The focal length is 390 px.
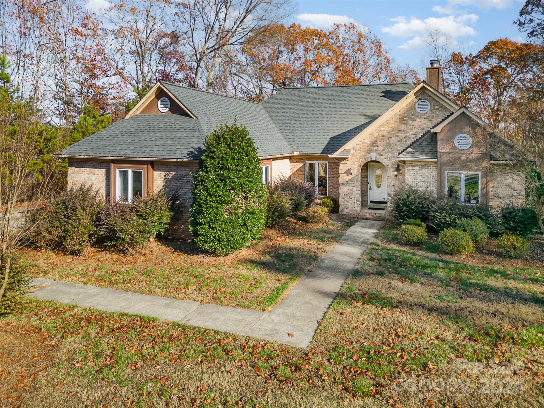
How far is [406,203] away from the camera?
16938 mm

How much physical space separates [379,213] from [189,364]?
15594mm

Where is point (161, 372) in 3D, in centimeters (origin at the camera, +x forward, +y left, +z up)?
(623, 175, -267)

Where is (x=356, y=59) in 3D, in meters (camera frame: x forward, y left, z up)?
(39.25, -8.40, 14.39)

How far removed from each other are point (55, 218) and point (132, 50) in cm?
2683

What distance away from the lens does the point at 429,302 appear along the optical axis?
9.02m

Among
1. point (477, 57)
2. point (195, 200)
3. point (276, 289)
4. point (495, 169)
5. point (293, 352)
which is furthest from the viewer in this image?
point (477, 57)

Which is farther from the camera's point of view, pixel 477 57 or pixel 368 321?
pixel 477 57

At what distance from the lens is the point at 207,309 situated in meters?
8.73

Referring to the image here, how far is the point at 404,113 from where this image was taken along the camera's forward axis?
19.7 meters

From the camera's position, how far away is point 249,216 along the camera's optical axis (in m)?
13.2

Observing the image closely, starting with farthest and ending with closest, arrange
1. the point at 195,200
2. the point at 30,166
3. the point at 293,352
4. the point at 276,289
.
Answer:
1. the point at 30,166
2. the point at 195,200
3. the point at 276,289
4. the point at 293,352

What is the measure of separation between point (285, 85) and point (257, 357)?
3574cm

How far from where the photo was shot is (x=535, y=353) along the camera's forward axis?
6730 mm

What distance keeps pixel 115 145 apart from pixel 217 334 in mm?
11258

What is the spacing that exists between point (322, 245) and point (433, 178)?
7141 millimetres

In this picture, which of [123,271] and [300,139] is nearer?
[123,271]

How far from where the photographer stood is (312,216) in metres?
18.2

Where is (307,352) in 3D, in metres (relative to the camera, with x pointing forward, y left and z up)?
(6.81, -0.61, -2.57)

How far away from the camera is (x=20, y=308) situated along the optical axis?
868cm

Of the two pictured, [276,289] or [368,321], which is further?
[276,289]

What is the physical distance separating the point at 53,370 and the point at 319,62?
36.6 meters

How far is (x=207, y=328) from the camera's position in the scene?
774 centimetres
